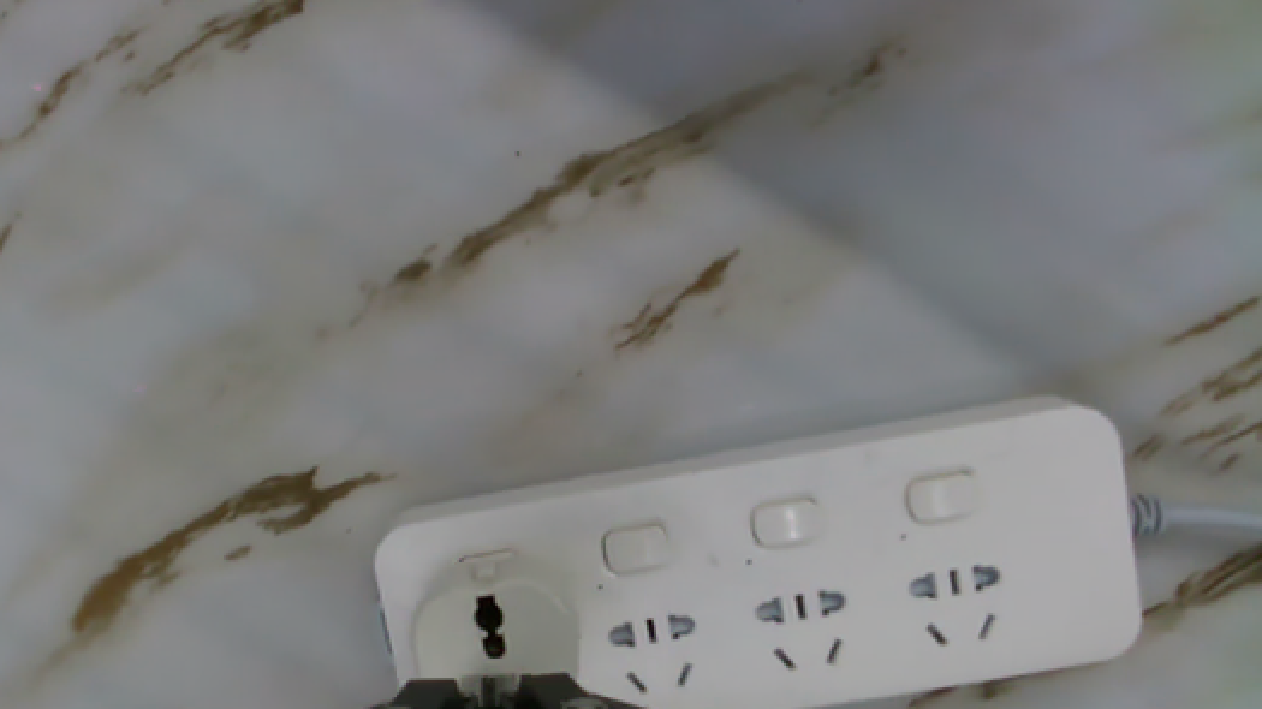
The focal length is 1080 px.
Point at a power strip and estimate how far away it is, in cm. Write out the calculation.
Position in the image: (890, 558)
Edges: (393, 646), (1125, 519)
Span in the image = √((1125 - 393)² + (646 - 519)²) = 743 px
Real span ≈ 20.7 cm
Depth = focal length · real span / span in the image = 1080 · 20.7 / 743 = 30.1 cm
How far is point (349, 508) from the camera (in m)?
0.339
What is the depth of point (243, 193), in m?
0.328
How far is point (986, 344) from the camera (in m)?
0.323
